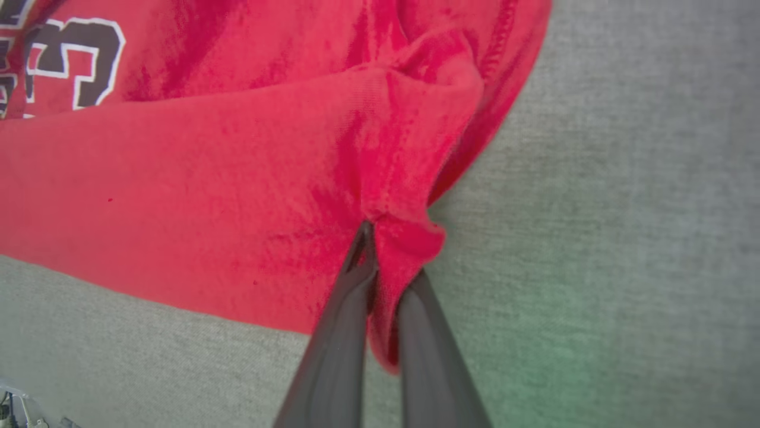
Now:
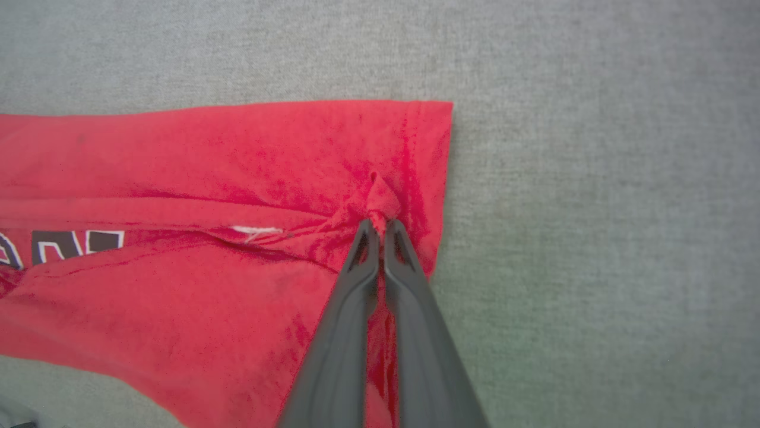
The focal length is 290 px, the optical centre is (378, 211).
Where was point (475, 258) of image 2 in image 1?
[524, 330]
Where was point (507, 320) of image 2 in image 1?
[556, 404]
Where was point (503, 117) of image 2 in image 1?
[583, 142]
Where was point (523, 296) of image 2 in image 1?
[581, 381]
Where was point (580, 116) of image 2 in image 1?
[696, 146]
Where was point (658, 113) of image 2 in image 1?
out of view
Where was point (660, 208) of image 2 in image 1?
out of view
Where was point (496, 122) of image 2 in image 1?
[572, 147]
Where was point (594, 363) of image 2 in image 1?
out of view
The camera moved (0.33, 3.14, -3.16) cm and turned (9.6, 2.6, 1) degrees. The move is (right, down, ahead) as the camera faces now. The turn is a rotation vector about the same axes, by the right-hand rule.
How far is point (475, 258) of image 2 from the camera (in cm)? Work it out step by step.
Match in image 1: (524, 330)
Lens distortion: small
With the camera's turn undone = (524, 330) rotated by (-9.6, -2.6, -1) degrees = (522, 385)
Shift in y = 385 − 258 = 127 px
Pixels from centre = 385 − 211 = 174 px
Depth = (focal length × move down − pixels from centre × move ahead) / shift = (290 × 3.14 − 174 × (-3.16)) / 127 = (910.6 − (-549.84)) / 127 = 1460.44 / 127 = 11.5 cm
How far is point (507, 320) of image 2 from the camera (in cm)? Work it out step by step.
Match in image 1: (556, 404)
Lens distortion: too large to triangulate
Depth ≈ 11.0 cm
